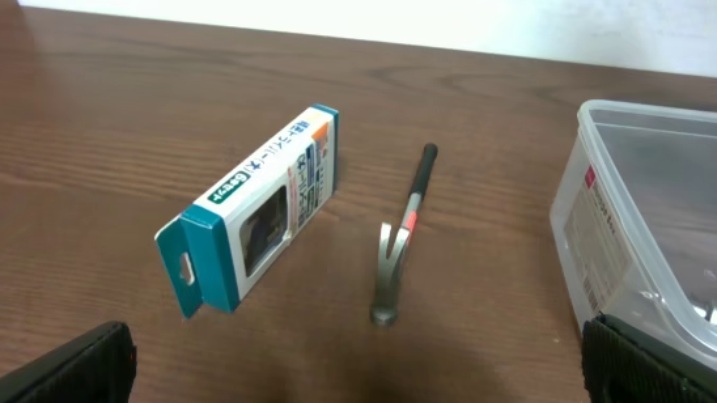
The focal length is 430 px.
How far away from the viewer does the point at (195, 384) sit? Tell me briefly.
Along the camera's viewing axis, the point at (195, 384) is 235 mm out.
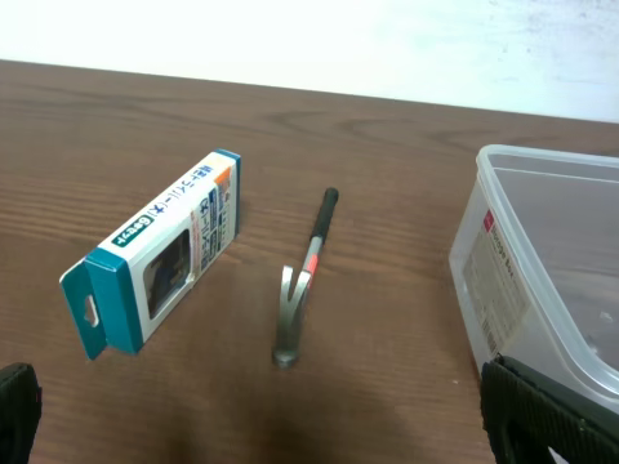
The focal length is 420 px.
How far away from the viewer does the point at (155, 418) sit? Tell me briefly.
Along the camera's viewing axis, the point at (155, 418) is 227 mm out.
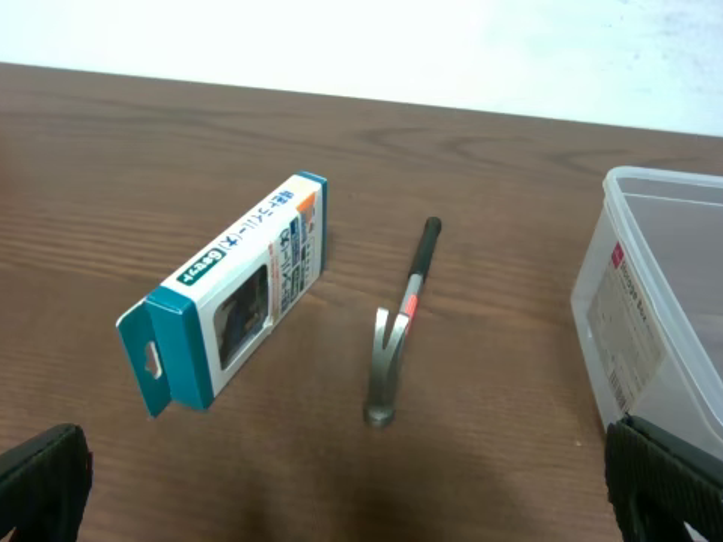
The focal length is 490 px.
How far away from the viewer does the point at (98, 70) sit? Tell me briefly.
Along the camera's viewing axis, the point at (98, 70) is 611 mm out.
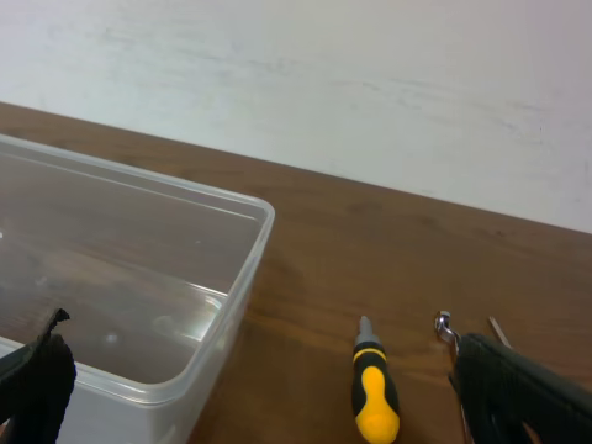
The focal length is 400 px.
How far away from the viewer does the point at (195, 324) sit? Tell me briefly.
Along the camera's viewing axis, the point at (195, 324) is 317 mm out.
